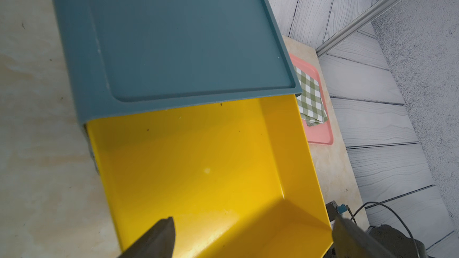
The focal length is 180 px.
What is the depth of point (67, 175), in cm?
22.6
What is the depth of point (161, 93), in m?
0.110
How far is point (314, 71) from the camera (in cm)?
70.2
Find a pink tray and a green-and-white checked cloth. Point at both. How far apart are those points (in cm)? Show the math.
Pink tray: at (319, 134), depth ≈ 60.8 cm
Green-and-white checked cloth: at (312, 111), depth ≈ 60.1 cm
Gap in the image plane ≈ 7.9 cm
Depth gap = 60.8 - 60.1 = 0.7 cm
Straight-line distance = √(gap in the image plane² + depth gap²) = √(7.9² + 0.7²) = 7.9 cm
